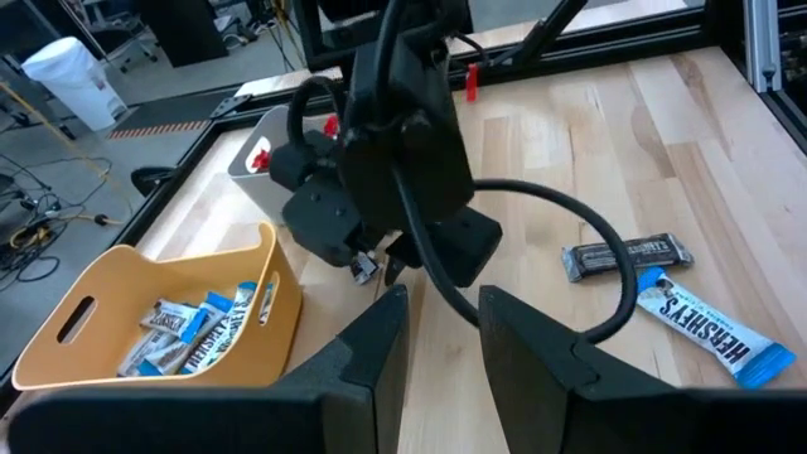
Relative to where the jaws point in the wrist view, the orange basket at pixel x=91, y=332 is 6.2 inches down.
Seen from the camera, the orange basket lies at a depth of 14.5 inches.
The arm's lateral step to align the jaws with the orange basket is 11.8 inches to the left.
